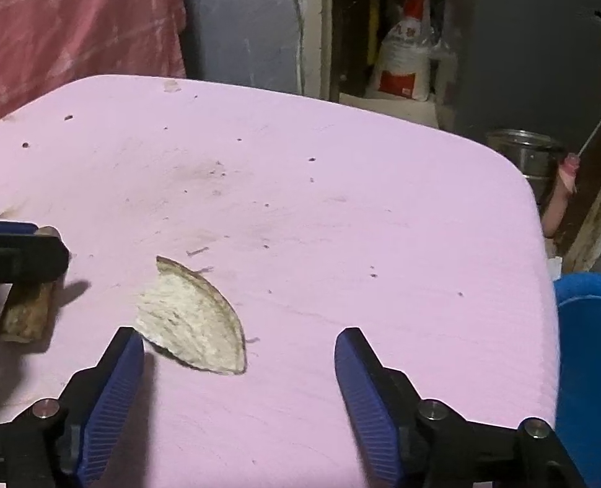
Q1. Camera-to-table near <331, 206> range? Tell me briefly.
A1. Around 18.6cm.

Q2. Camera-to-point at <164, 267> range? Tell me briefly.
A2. Around 14.8cm.

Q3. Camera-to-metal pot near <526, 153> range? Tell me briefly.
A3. Around 78.1cm.

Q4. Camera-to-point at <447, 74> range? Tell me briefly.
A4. Around 116.0cm.

